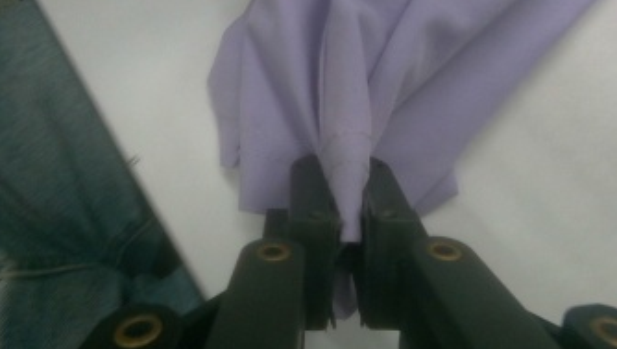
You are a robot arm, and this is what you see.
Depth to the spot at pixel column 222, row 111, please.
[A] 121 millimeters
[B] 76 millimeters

[A]

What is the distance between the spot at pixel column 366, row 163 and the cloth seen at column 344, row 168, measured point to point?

6 millimeters.

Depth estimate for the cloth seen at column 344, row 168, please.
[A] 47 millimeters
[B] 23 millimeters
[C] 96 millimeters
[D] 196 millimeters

[C]

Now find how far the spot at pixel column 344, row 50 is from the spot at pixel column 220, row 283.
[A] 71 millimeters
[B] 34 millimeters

[A]

